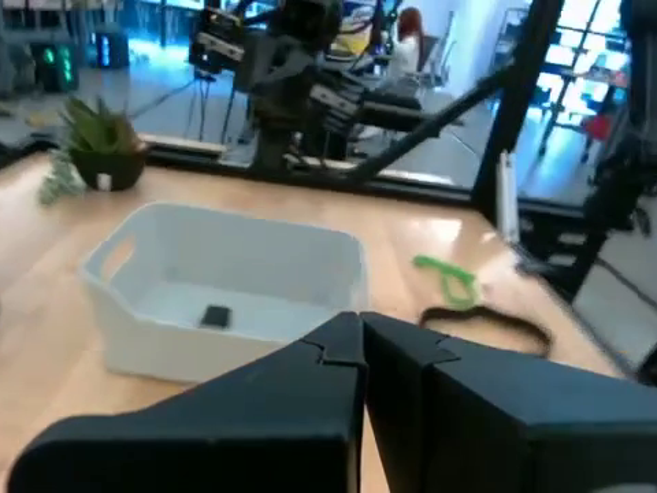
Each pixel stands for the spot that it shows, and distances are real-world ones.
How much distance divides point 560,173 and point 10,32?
4687 mm

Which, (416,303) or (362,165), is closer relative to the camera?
(416,303)

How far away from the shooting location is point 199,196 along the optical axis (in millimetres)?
620

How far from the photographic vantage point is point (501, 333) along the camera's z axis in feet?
1.46

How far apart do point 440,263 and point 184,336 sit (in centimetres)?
34.9

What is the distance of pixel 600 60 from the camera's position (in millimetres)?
4021

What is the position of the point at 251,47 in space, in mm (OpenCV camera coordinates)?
(-72, -185, 411)

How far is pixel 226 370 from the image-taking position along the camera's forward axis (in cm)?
30.3

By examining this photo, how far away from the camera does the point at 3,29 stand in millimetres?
3316

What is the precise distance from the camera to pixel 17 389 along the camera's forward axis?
28.7cm

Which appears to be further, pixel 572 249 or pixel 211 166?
pixel 572 249

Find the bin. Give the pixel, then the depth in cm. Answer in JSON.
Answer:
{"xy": [229, 293], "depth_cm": 42.0}

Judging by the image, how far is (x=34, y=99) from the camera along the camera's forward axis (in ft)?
11.92

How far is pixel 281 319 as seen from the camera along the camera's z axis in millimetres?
400

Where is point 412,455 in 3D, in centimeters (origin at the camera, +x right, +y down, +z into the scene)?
(1.4, 3.5, 7.4)

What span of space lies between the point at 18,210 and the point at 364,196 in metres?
0.48

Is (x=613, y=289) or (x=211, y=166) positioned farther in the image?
(x=613, y=289)

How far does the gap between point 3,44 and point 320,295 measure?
4.17m
